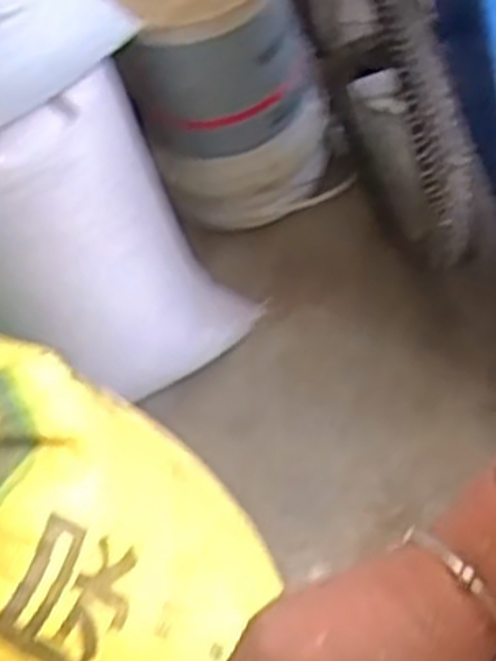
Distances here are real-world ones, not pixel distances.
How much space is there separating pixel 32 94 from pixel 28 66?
0.040 m

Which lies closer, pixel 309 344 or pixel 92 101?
pixel 92 101

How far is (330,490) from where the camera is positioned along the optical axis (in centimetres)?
149.8

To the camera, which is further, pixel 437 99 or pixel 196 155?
pixel 196 155

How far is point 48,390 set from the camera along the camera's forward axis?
2.987 ft

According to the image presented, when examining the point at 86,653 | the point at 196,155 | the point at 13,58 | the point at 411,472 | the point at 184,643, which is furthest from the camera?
the point at 196,155

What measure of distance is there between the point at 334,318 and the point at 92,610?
83.5 centimetres

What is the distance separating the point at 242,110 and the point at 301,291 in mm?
307

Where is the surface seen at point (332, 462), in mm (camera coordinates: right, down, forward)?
(124, 188, 1520)

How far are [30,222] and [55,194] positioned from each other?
0.150ft

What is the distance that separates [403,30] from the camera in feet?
3.795

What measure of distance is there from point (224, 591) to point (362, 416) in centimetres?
55.8

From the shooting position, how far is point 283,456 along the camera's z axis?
1.527 metres

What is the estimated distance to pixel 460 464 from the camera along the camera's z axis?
1.498 m

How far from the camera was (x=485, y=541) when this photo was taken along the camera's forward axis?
362 millimetres

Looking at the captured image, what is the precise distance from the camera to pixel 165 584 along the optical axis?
3.135ft

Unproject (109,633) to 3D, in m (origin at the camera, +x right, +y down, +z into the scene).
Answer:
(-0.109, 0.241, 0.894)

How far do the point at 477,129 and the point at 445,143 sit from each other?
0.299m

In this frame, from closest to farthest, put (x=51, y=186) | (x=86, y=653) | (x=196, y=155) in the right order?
(x=86, y=653), (x=51, y=186), (x=196, y=155)

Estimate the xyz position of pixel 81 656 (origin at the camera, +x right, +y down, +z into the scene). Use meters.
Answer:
(-0.128, 0.251, 0.871)

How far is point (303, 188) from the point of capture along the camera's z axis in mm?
1785

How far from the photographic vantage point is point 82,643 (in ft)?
2.859

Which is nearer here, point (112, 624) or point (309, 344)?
point (112, 624)
